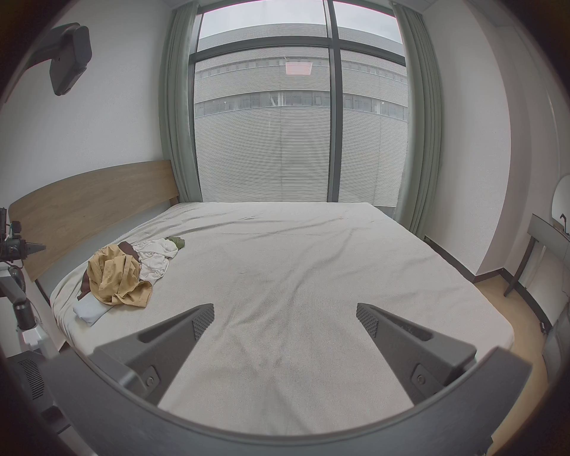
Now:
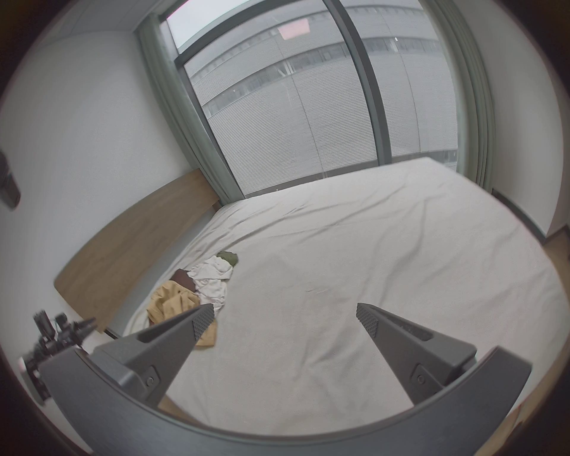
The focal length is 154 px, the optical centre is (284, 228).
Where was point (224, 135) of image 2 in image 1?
[204, 139]
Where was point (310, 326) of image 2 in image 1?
[237, 297]
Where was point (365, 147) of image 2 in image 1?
[319, 187]
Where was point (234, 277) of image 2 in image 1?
[178, 257]
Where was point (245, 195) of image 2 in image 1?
[204, 199]
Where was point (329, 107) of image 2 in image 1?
[299, 145]
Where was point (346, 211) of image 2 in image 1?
[287, 226]
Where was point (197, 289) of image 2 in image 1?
[139, 260]
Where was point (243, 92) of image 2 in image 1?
[232, 107]
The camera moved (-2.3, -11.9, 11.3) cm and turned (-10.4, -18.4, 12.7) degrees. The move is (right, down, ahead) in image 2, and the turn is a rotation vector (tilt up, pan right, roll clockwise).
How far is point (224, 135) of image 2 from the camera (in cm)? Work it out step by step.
In image 1: (204, 139)
Lens distortion: too large to triangulate
Depth ≈ 127.2 cm
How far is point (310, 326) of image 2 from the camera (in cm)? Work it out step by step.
In image 1: (237, 297)
Lens distortion: too large to triangulate
Depth ≈ 35.3 cm
